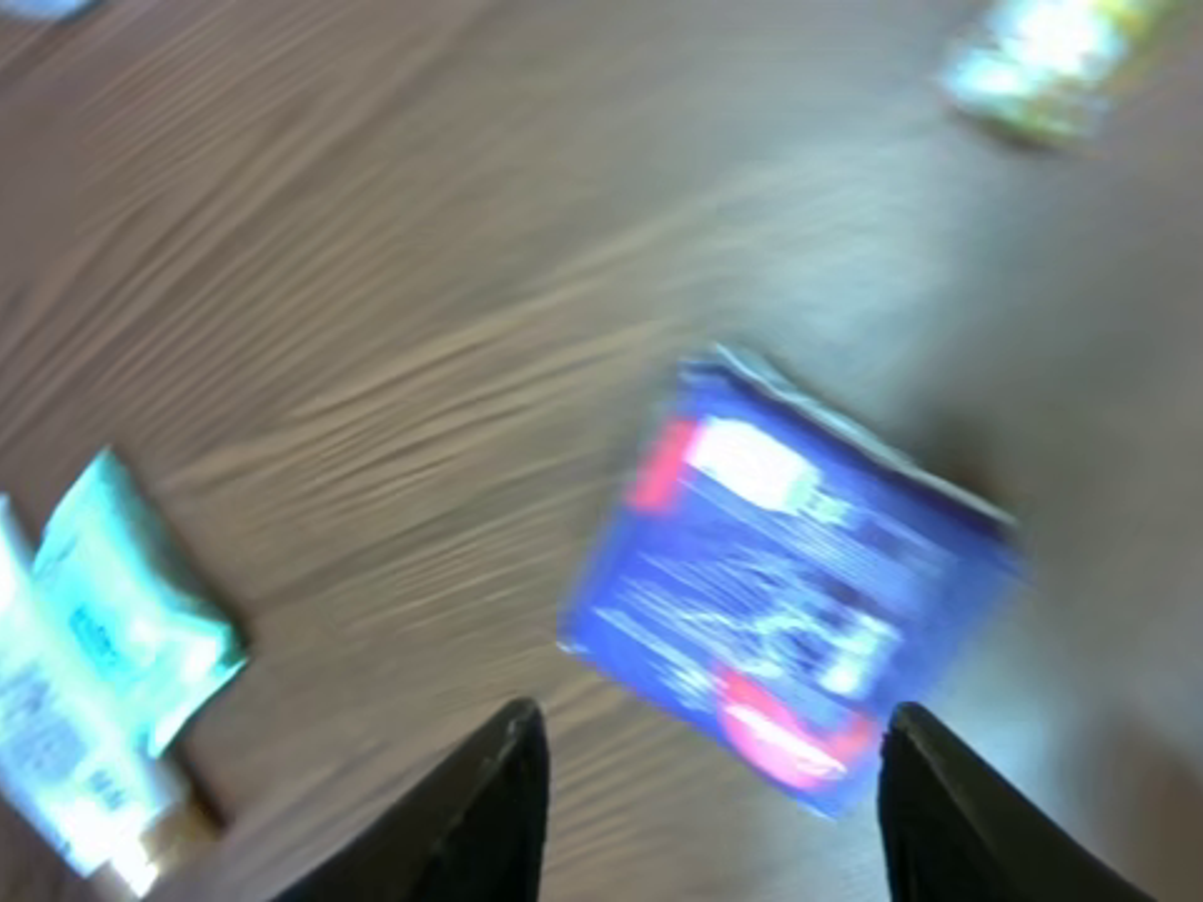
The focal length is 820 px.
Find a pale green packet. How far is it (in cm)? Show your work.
Location: (124, 592)
Endpoints: (61, 504), (199, 706)
Size in pixels = sqrt((199 - 61)^2 + (706 - 504)^2) = 245 px
Actual size: about 12.1 cm
Depth = focal length * actual size / size in pixels = 820 * 12.1 / 245 = 40.5 cm
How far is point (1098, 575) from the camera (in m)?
0.308
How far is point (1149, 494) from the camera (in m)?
0.300
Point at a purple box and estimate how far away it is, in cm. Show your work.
Location: (803, 567)
Endpoints: (631, 488), (937, 679)
Size in pixels = sqrt((937 - 631)^2 + (679 - 488)^2) = 361 px
Actual size: about 11.9 cm
Depth = focal length * actual size / size in pixels = 820 * 11.9 / 361 = 27.0 cm
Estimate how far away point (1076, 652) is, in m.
0.314
